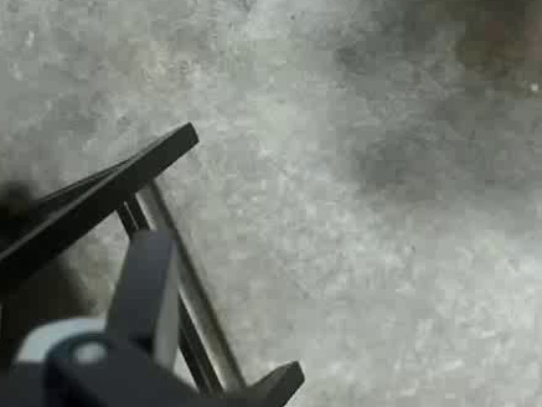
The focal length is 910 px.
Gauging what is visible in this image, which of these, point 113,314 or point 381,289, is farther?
point 381,289

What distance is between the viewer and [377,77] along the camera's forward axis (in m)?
1.363

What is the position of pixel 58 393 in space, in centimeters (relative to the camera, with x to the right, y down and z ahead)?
(-2.6, 2.3, 11.1)

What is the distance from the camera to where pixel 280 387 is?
4.601 feet

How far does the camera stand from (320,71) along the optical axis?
1381 mm

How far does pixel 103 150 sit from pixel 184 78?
185mm

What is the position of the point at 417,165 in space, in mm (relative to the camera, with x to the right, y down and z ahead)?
(219, -58, 1368)

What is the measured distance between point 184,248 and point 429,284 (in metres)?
0.396

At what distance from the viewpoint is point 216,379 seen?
1.418m

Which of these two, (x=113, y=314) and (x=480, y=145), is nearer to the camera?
(x=113, y=314)

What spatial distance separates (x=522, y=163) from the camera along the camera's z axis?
133.3 cm

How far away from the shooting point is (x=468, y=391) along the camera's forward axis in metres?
1.406

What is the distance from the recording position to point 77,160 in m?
1.502

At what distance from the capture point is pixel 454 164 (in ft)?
4.448

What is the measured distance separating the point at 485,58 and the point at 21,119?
2.483ft

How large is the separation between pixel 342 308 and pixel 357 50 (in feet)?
1.312

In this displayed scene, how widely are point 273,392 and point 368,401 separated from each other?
0.169m

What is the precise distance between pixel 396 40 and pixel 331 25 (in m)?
0.100

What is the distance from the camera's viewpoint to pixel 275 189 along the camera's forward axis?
142.8 cm

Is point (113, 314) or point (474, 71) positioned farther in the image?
point (474, 71)

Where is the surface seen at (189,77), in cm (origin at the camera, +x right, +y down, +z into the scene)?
(-13.0, -20.0, 143.2)
